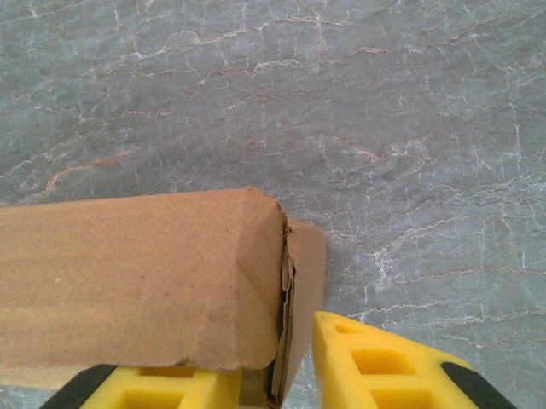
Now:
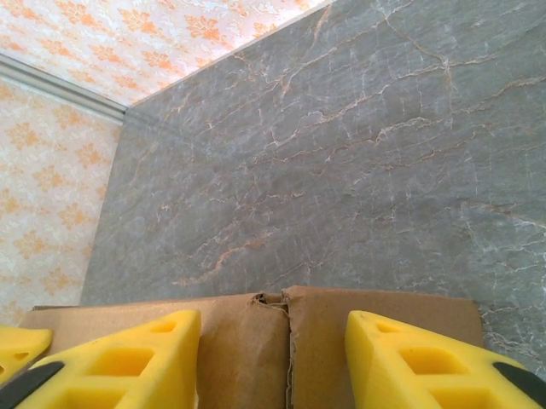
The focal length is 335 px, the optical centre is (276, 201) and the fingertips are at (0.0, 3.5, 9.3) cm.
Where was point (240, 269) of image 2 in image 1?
[84, 190]
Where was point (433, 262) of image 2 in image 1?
[295, 179]
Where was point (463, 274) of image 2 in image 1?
[317, 189]
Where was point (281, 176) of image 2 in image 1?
[144, 92]
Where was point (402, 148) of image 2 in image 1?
[276, 83]
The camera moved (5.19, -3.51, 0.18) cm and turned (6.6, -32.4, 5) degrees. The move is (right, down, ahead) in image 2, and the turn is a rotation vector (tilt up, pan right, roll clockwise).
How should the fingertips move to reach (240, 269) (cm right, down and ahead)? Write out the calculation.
Match in image 1: (84, 190)
Lens distortion: small
Without the rotation = (84, 190) rotated by (-6.6, 32.4, -5) degrees = (292, 235)
Parallax in x = 292 - 240 = 52 px
Pixels from centre = 292 - 276 = 16 px
Depth = (focal length * move right - pixels from centre * move ahead) / parallax = (335 * 5.19 - 16 * 0.18) / 52 = (1738.65 - 2.88) / 52 = 1735.77 / 52 = 33.4 cm
Right of the camera = (x - centre x) * depth / focal length = (240 - 276) * 33.4 / 335 = -3.6 cm
Down from the camera = (y - centre y) * depth / focal length = (269 - 201) * 33.4 / 335 = 6.8 cm
Offset = (right, down, depth) - fingertips = (-3.6, 6.8, 33.4) - (0.0, 3.5, 9.3) = (-3.6, 3.3, 24.1) cm
Would the fingertips close on that exact spot? no
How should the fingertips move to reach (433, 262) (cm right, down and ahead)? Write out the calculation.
Match in image 1: (295, 179)
Lens distortion: small
Without the rotation = (295, 179) rotated by (-6.6, 32.4, -5) degrees = (515, 206)
Parallax in x = 515 - 433 = 82 px
Pixels from centre = 515 - 276 = 239 px
Depth = (focal length * move right - pixels from centre * move ahead) / parallax = (335 * 5.19 - 239 * 0.18) / 82 = (1738.65 - 43.02) / 82 = 1695.63 / 82 = 20.7 cm
Right of the camera = (x - centre x) * depth / focal length = (433 - 276) * 20.7 / 335 = 9.7 cm
Down from the camera = (y - centre y) * depth / focal length = (262 - 201) * 20.7 / 335 = 3.8 cm
Offset = (right, down, depth) - fingertips = (9.7, 3.8, 20.7) - (0.0, 3.5, 9.3) = (9.7, 0.3, 11.4) cm
Would the fingertips close on that exact spot? no
